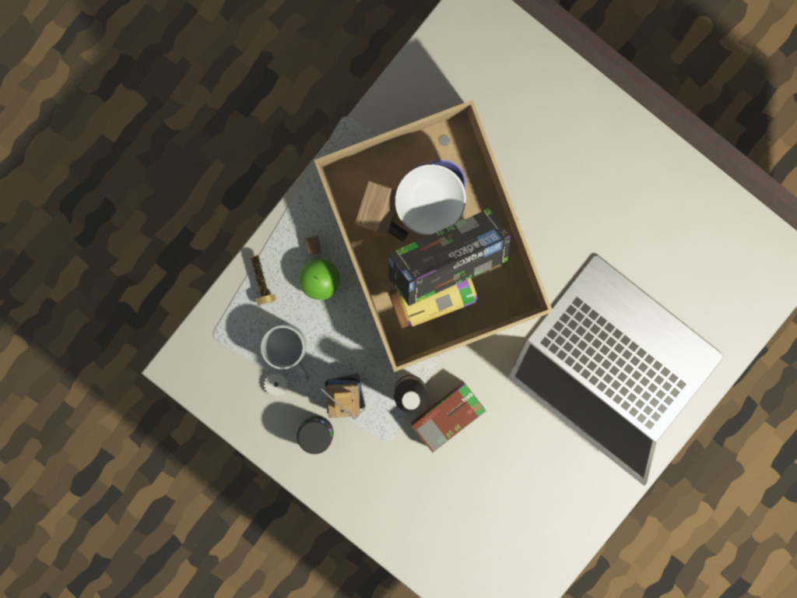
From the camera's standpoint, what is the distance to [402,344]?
3.205 metres

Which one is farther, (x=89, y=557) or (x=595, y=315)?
(x=89, y=557)

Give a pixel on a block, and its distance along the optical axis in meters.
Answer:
[354, 400], 3.036 meters

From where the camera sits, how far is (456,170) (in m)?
3.119

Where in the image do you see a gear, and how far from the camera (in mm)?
(272, 387), 3196 mm

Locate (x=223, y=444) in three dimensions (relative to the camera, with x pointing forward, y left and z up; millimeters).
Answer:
(3836, 390, -324)

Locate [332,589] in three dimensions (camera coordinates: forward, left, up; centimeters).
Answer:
(384.3, 14.7, -65.1)

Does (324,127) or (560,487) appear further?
(324,127)

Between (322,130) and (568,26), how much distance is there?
0.923 meters

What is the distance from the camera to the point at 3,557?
384.1 cm

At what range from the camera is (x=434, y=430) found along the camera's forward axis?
313.9 centimetres

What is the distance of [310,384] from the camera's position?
10.531 feet

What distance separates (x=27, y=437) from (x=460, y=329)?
1163 mm

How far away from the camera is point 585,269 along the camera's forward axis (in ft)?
10.484

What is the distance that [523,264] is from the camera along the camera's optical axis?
3202 millimetres

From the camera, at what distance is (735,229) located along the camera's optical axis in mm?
3206

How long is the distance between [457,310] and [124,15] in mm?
1146

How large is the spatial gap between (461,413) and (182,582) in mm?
1017
